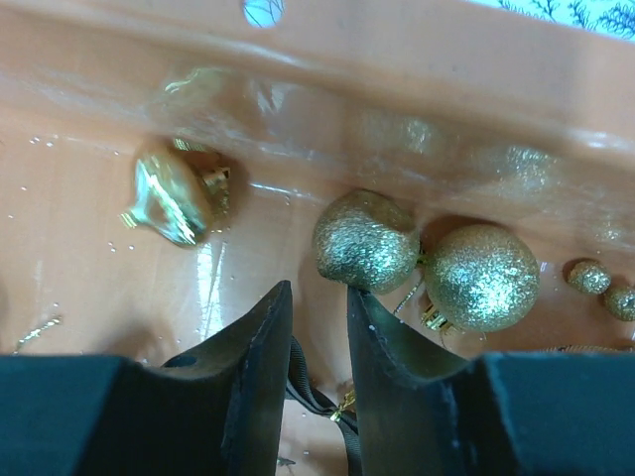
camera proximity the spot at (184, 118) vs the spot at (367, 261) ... the spot at (184, 118)
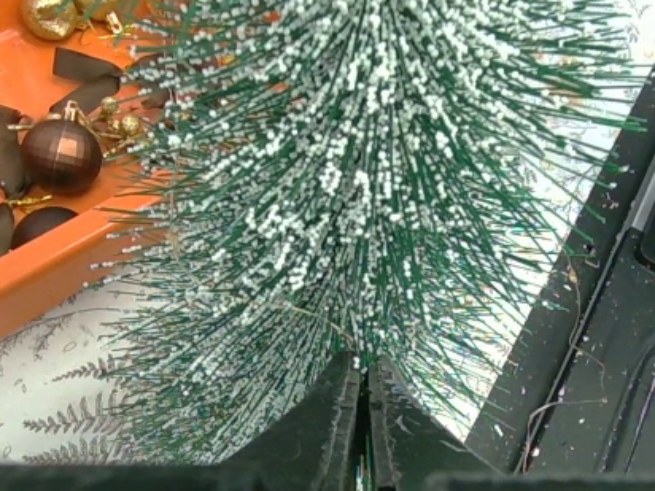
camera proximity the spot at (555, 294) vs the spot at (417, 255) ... the spot at (417, 255)
